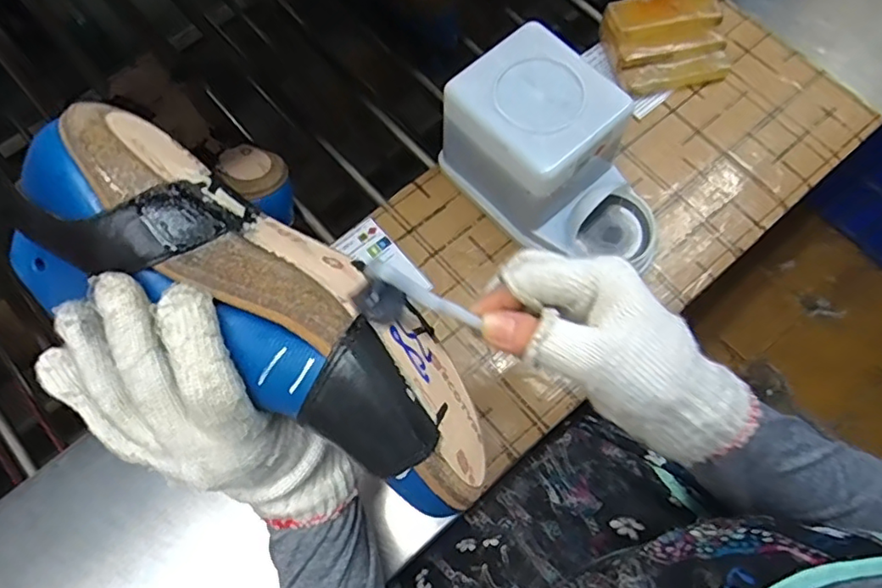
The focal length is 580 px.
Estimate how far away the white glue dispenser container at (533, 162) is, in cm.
45.1
